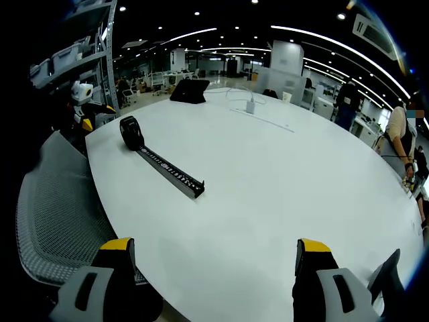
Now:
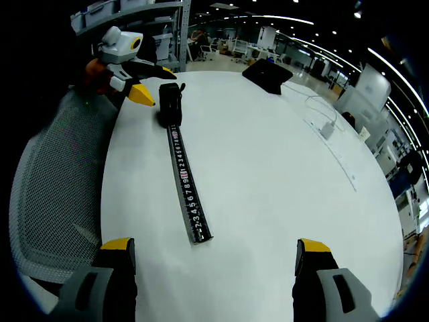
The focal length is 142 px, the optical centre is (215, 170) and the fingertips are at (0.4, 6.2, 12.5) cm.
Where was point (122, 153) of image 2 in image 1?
[107, 176]
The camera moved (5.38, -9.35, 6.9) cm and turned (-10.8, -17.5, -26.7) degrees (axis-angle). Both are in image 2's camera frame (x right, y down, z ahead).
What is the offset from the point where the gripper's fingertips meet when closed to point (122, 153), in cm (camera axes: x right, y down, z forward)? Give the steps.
Same point in image 1: (107, 176)
Lens distortion: too large to triangulate
Estimated depth ≈ 23.7 cm
Right of the camera ≈ -18.6 cm
Down from the camera ≈ -3.4 cm
Offset = (right, down, depth) − fingertips = (-18.6, -3.4, 23.7) − (0.4, 6.2, 12.5) = (-19.0, -9.6, 11.2) cm
Would the fingertips close on that exact spot? no
